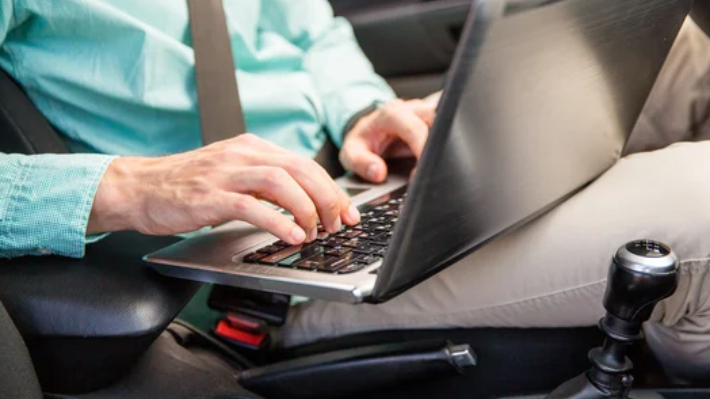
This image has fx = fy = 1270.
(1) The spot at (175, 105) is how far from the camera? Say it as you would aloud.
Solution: One hundred twenty-five centimetres.
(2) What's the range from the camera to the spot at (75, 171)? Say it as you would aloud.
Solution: One hundred five centimetres.
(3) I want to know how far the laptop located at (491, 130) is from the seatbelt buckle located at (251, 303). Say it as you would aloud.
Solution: Thirty-eight centimetres.
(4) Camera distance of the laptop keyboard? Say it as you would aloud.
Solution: One hundred five centimetres.
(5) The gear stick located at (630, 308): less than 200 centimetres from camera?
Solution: Yes.
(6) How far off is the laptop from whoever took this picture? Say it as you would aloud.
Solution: Ninety centimetres.
